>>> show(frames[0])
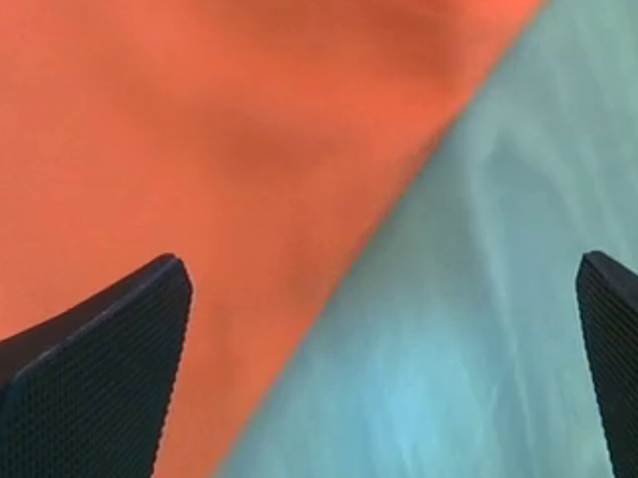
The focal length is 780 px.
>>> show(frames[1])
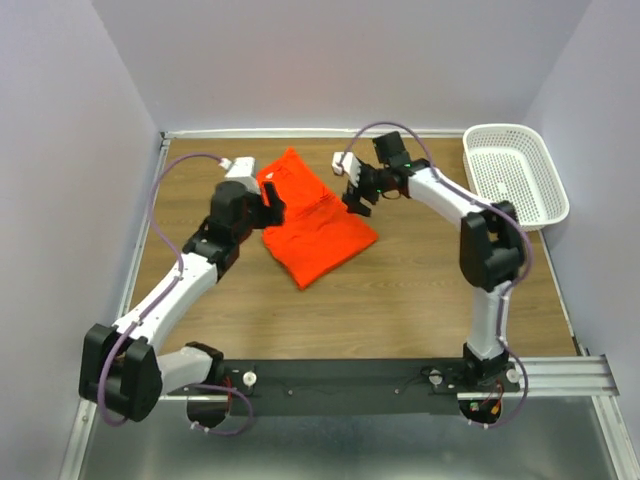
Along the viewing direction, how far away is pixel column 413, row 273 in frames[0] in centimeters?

23cm

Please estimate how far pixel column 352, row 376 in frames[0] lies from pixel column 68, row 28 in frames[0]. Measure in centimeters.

13cm

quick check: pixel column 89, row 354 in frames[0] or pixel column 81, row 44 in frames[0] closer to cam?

pixel column 89, row 354 in frames[0]

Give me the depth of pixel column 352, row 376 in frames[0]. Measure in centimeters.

24cm

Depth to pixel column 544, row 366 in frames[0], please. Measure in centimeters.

24cm

